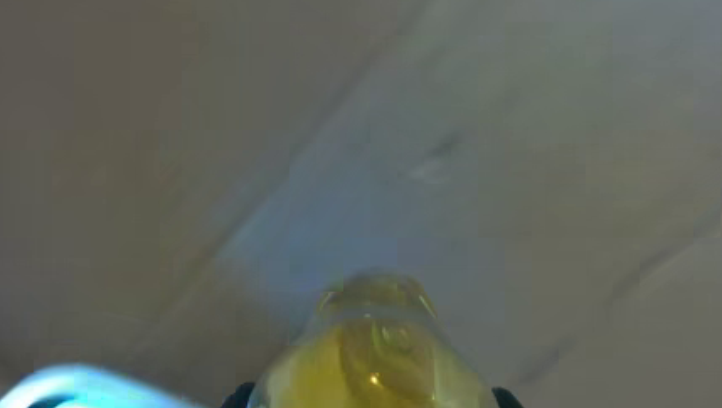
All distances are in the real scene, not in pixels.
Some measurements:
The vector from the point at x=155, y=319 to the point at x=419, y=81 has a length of 17 centimetres.
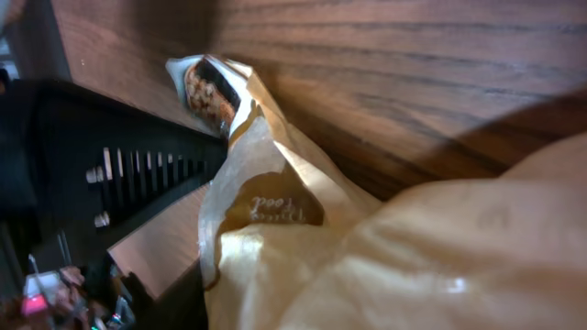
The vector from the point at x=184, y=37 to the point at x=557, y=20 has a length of 15 centimetres.
